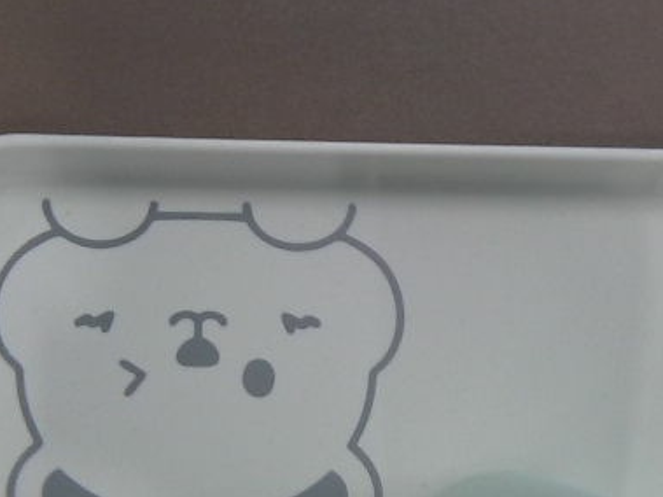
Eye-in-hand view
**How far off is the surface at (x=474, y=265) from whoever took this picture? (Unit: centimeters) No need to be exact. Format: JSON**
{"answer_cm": 20}

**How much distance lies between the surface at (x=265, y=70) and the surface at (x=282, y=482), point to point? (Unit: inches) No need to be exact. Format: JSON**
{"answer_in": 4}

